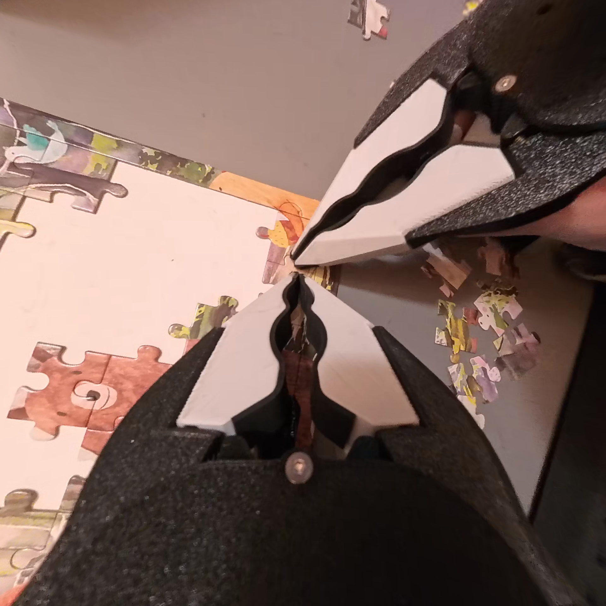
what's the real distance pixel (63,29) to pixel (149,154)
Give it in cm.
8.8 cm.
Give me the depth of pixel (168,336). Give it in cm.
13.4 cm.
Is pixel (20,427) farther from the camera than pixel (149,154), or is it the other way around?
Pixel (149,154).
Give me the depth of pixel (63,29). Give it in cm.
14.7 cm.
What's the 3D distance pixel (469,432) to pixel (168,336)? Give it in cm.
13.3 cm.
